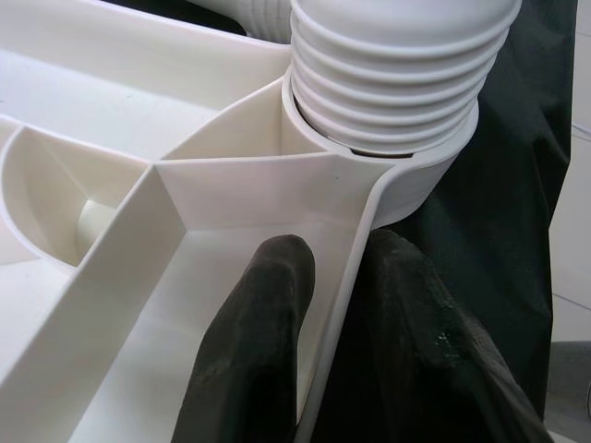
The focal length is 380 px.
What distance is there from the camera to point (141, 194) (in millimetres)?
110

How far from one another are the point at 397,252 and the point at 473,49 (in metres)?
0.044

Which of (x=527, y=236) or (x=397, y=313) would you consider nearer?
(x=397, y=313)

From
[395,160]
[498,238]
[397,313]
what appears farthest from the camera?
[498,238]

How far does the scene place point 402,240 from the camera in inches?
3.36

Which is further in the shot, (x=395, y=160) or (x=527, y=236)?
(x=527, y=236)

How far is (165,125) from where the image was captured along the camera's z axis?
0.166 meters

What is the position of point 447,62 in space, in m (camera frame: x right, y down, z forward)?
(0.030, -0.032, 0.076)

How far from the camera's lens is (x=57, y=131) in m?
0.163

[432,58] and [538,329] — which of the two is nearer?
[432,58]

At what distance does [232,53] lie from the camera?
0.472 ft

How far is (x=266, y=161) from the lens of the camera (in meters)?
0.104

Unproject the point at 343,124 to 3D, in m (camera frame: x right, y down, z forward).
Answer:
(0.012, -0.024, 0.096)

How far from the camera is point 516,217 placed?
0.139 m

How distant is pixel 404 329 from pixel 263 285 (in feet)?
0.083

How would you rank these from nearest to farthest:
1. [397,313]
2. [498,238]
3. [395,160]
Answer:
[397,313]
[395,160]
[498,238]

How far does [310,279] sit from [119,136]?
12.4cm

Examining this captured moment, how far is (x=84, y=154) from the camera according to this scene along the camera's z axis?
12.7 cm

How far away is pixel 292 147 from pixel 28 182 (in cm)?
8.7

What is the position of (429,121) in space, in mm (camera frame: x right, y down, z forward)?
(32, -24, 91)

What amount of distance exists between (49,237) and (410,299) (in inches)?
4.74

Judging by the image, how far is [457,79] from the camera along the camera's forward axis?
81 mm

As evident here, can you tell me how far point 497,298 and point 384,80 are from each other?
8.5 centimetres
